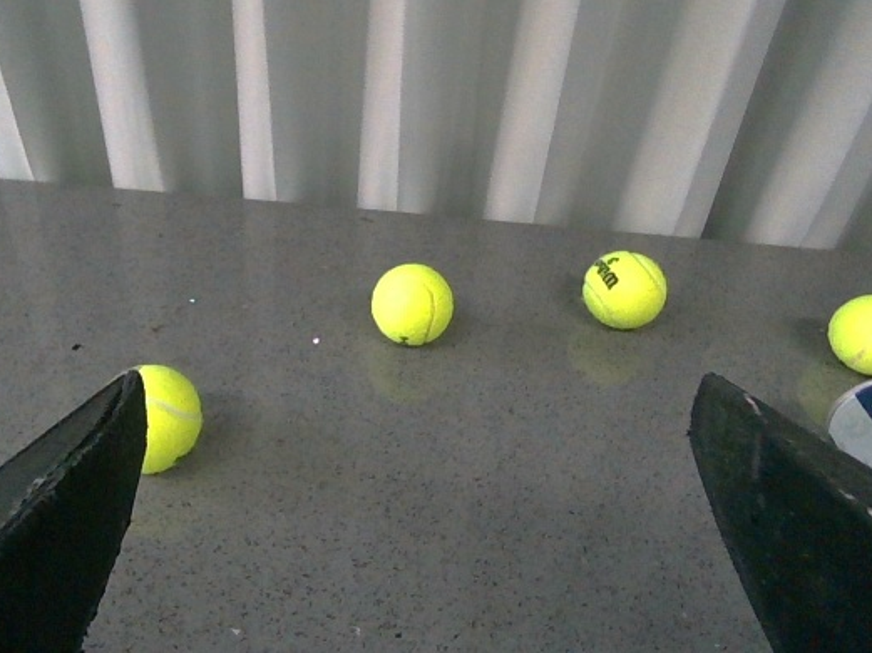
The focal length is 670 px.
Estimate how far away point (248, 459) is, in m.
0.441
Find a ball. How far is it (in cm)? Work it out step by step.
Pixel: (626, 280)
Edges: (583, 290), (666, 290)
Span in pixels = 666 - 583 = 83 px
Physical span ≈ 6.8 cm
Depth = focal length × physical span / span in pixels = 670 × 6.8 / 83 = 54.9 cm
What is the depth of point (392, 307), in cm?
53.4
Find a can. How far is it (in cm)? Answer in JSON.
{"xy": [861, 411], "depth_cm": 43.1}
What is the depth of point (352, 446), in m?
0.457
